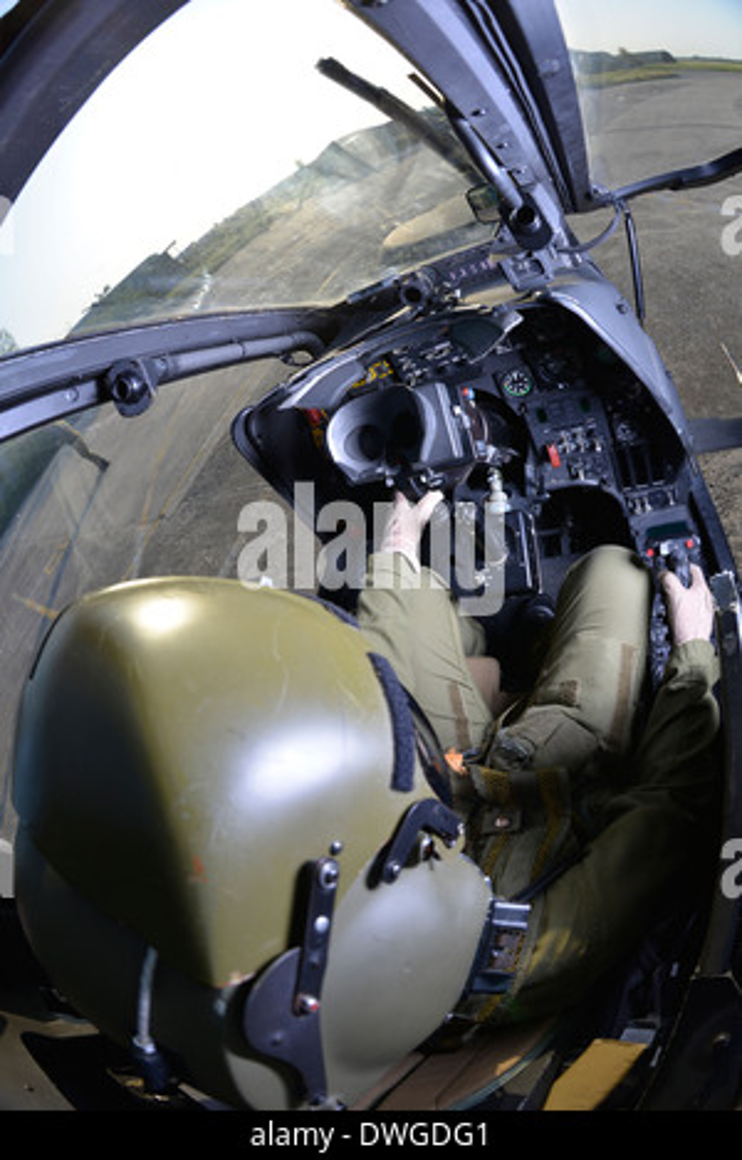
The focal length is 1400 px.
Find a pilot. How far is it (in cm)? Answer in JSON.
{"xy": [562, 755], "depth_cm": 213.9}
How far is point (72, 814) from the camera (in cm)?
154.5
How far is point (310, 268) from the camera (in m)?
3.09
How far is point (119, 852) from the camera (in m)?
1.53
